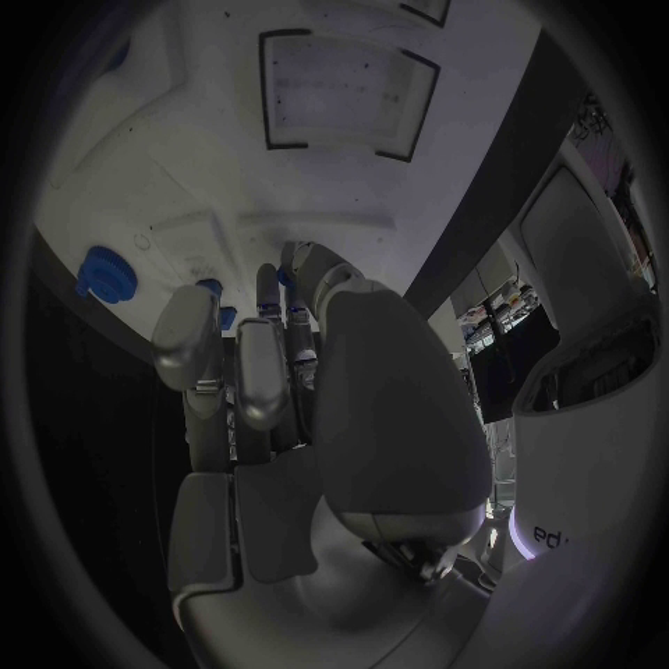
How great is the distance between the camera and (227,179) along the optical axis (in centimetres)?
8.3

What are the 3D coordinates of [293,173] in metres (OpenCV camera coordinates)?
(-0.021, -0.072, 0.090)

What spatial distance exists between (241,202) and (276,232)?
0.091ft

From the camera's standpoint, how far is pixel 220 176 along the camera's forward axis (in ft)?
0.265

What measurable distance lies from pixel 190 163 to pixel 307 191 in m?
0.070

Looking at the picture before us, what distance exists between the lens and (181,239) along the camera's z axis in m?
0.102

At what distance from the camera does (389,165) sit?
0.089 meters

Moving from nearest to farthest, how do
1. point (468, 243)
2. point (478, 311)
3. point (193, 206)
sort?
point (193, 206) → point (468, 243) → point (478, 311)

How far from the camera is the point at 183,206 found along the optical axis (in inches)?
3.42

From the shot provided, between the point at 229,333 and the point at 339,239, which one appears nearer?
the point at 339,239

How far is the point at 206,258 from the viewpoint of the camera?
12.2 centimetres

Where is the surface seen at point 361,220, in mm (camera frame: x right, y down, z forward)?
(22, -61, 118)

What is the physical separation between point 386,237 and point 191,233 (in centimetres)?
14.1

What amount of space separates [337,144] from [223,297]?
0.480 feet

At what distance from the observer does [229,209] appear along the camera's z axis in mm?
99

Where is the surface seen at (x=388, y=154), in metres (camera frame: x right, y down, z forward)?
(0.027, -0.067, 0.069)

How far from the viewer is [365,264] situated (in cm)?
15.2

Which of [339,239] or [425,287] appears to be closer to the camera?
[339,239]

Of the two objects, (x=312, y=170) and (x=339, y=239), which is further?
(x=339, y=239)

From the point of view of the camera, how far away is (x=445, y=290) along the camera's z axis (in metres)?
0.216

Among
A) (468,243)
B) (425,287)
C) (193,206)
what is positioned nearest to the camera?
(193,206)

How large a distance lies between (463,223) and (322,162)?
0.125 m

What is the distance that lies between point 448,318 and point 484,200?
4.925ft
